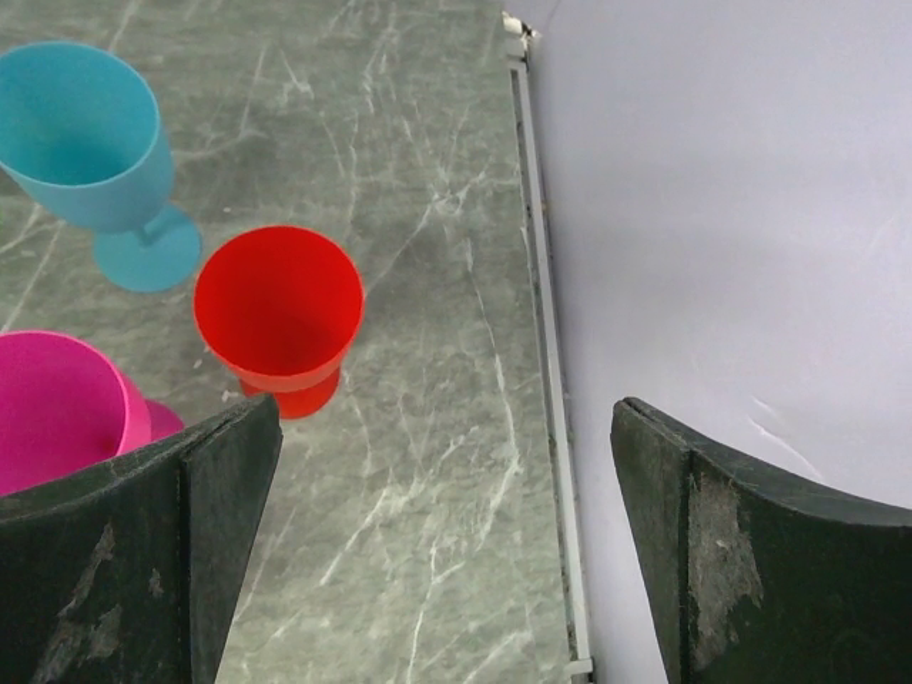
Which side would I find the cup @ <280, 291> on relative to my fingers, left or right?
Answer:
Relative to the end effector, the cup @ <280, 291> falls on the left.
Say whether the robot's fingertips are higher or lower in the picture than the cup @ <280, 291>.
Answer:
In the picture, the robot's fingertips appear lower than the cup @ <280, 291>.
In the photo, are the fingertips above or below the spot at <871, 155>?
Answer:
In the photo, the fingertips are below the spot at <871, 155>.
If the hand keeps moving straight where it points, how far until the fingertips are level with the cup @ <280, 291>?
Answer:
Along the tool axis, the cup @ <280, 291> sits beyond the tool tip by 6.3 in.
